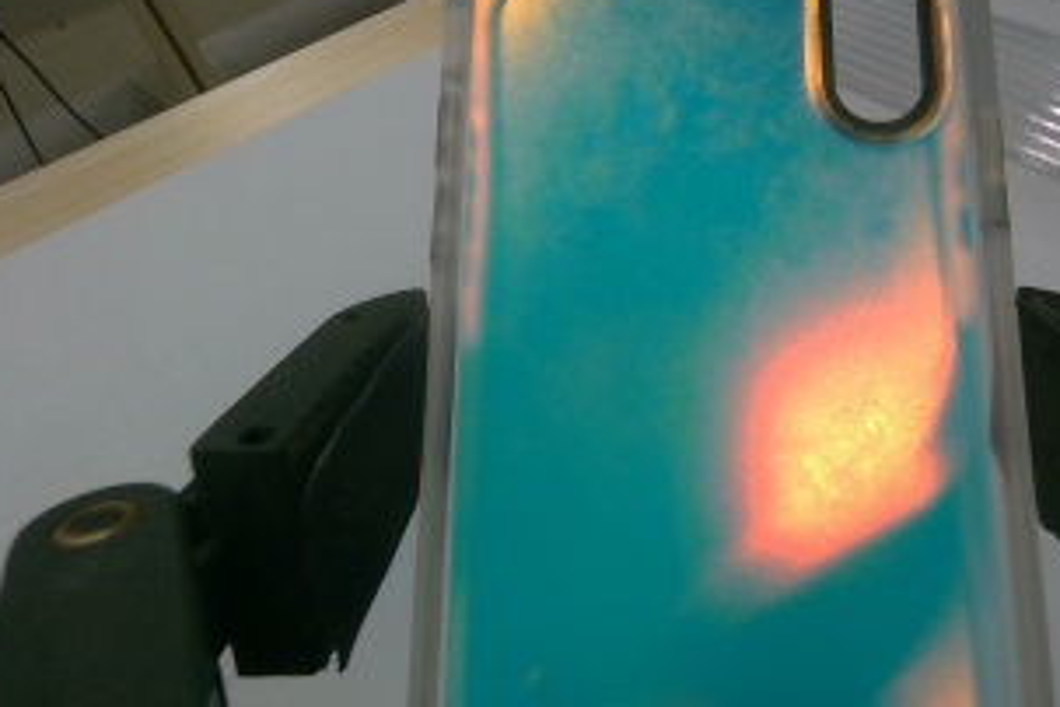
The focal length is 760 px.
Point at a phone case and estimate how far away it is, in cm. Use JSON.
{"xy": [729, 526], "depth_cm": 8.2}
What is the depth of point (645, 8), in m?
0.091
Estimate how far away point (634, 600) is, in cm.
8.1
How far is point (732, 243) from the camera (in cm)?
8.7
